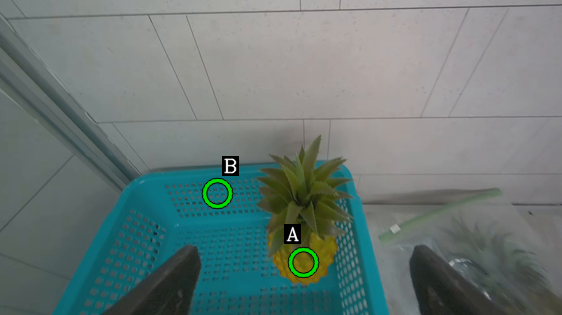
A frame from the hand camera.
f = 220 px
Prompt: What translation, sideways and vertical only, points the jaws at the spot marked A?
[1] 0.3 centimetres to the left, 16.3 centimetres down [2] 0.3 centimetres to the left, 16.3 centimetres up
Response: 1

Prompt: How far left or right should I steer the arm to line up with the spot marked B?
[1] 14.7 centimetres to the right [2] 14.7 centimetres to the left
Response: 2

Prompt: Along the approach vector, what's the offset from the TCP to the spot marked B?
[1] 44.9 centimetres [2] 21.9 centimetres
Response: 2

